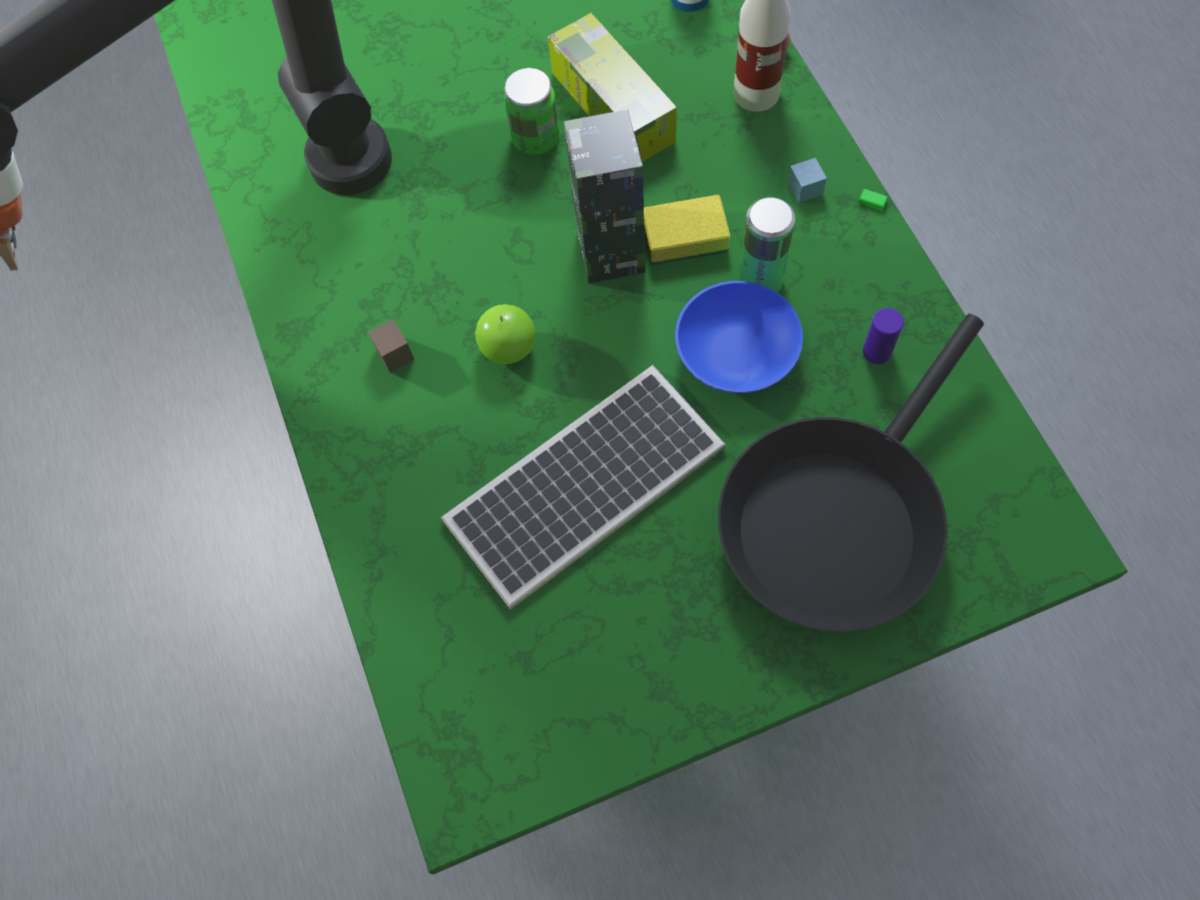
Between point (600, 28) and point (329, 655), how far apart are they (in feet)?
3.45

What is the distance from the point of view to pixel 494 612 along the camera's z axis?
1191 millimetres

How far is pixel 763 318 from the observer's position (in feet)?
4.29

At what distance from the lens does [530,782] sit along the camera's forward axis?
1119mm

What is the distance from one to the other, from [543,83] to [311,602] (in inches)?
37.21

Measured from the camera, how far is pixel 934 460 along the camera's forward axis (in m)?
1.24

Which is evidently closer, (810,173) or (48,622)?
(810,173)

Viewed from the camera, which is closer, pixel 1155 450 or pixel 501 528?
pixel 501 528

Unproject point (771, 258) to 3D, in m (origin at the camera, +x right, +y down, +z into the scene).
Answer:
(0.193, -0.216, 1.247)

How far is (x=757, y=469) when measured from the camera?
1223mm

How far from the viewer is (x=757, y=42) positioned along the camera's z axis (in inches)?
52.40

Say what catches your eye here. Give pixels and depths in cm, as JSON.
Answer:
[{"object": "cylinder", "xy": [883, 335], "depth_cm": 122.5}, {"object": "block", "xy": [807, 180], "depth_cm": 135.3}]

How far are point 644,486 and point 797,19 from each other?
1451 mm

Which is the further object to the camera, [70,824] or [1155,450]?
[1155,450]

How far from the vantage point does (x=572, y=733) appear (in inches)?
44.73

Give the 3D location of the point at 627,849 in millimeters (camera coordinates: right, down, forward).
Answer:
(41, 599, 1657)

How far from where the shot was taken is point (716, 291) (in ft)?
4.27

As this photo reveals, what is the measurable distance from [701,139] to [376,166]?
41.7 centimetres
